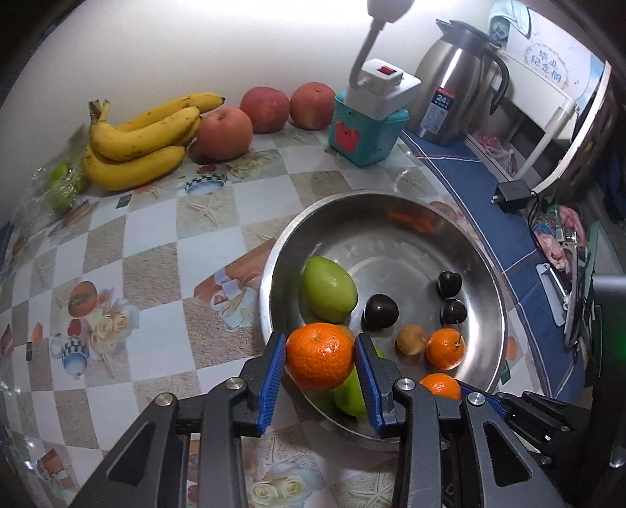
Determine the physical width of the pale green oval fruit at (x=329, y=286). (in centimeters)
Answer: approx. 4.7cm
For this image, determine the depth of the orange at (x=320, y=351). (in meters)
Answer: approx. 0.113m
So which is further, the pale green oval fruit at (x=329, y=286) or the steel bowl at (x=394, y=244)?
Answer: the steel bowl
